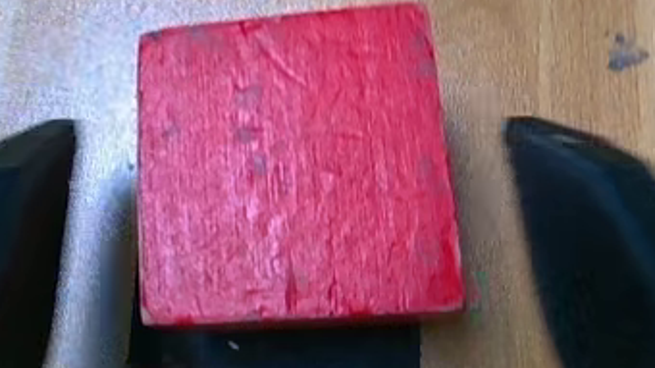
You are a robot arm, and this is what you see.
| width of the red block seen at (295,160) (millimetres) | 41 |
